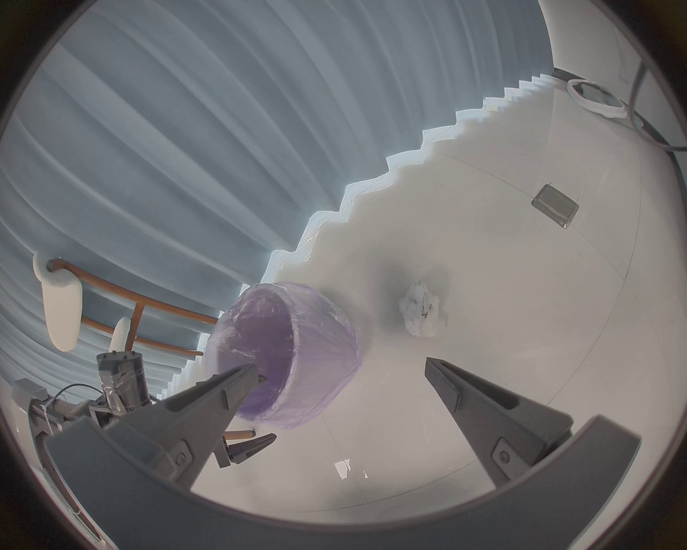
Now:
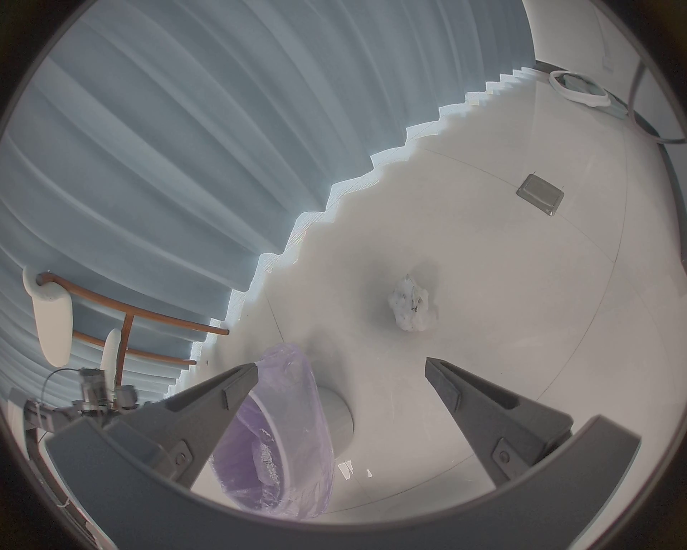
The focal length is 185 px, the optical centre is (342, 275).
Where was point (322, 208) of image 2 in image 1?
[336, 208]
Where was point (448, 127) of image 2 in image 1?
[465, 132]
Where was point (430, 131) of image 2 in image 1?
[446, 136]
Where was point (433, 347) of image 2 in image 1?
[439, 354]
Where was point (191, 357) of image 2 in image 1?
[198, 348]
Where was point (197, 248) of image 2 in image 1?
[210, 242]
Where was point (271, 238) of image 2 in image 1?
[284, 235]
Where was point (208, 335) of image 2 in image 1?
[216, 328]
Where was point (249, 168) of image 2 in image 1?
[265, 165]
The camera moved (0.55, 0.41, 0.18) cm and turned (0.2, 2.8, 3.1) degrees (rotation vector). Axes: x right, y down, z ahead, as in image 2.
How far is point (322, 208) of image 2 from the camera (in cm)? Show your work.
In image 1: (336, 208)
Lens distortion: small
Without the rotation = (336, 208) rotated by (-0.2, -2.8, -3.1) degrees = (323, 209)
Disparity in x = 323 - 322 = 1 px, too small to triangulate
Estimated depth ≈ 63.4 cm
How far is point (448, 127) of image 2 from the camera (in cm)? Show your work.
In image 1: (465, 132)
Lens distortion: too large to triangulate
Estimated depth ≈ 56.5 cm
